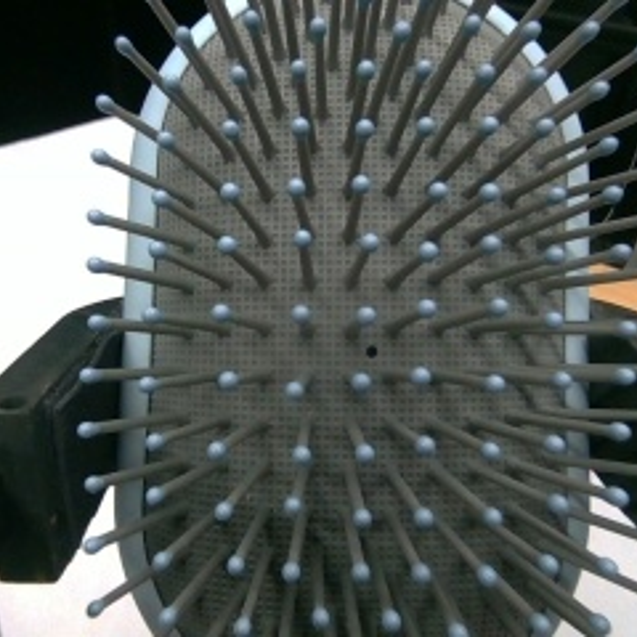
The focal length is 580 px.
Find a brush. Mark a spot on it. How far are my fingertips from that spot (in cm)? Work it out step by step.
Where the fingertips would meet: pixel (347, 351), depth ≈ 11.2 cm
Brush: pixel (354, 484), depth ≈ 7.5 cm
Ahead = object depth − fingertip depth = 7.5 − 11.2 = -3.7 cm
Right of the fingertips ≈ -0.2 cm
Down from the fingertips ≈ 1.5 cm
Total distance = √(ahead² + right² + down²) = √((-3.7)² + (-0.2)² + 1.5²) = 4.0 cm
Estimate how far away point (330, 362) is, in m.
0.082
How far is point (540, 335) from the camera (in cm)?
8.3
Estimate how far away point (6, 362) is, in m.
0.288
